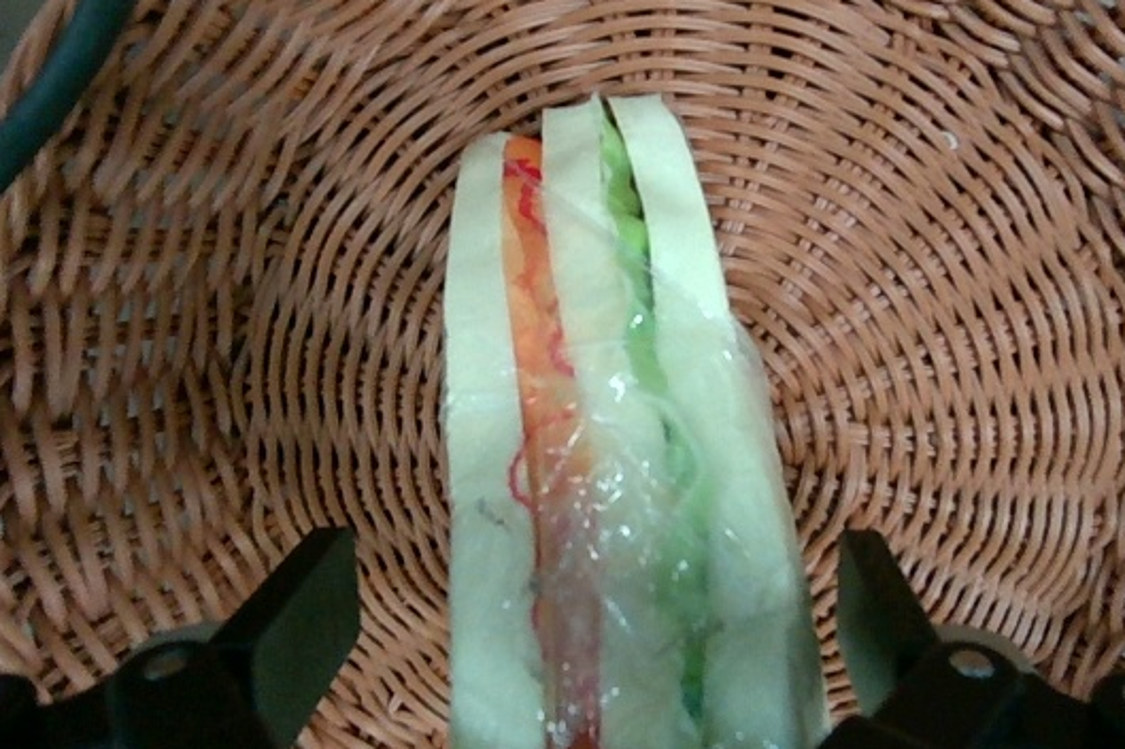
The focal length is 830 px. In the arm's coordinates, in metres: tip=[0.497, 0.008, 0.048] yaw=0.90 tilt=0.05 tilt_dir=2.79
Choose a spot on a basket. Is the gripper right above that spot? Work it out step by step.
Basket: at (992, 54)
Where the gripper would land: (603, 543)
Error right in the picture ≈ 0.085 m
Error up in the picture ≈ 0.098 m
Picture right, in the arm's axes = (cos(yaw), sin(yaw)) = (cos(0.90), sin(0.90)) = (0.622, 0.783)
Picture up, in the arm's axes = (-sin(yaw), cos(yaw)) = (-0.783, 0.622)
Move = error right × picture right + error up × picture up = 0.085 × (0.622, 0.783) + 0.098 × (-0.783, 0.622) = (-0.024, 0.128) m
Goal = tip + move = (0.497, 0.008) + (-0.024, 0.128) = (0.473, 0.136) m
Length of the move = √((-0.024)² + 0.128²) = 0.130 m
Lined up (within 0.02 m)? 0.130 ≥ 0.02, so no
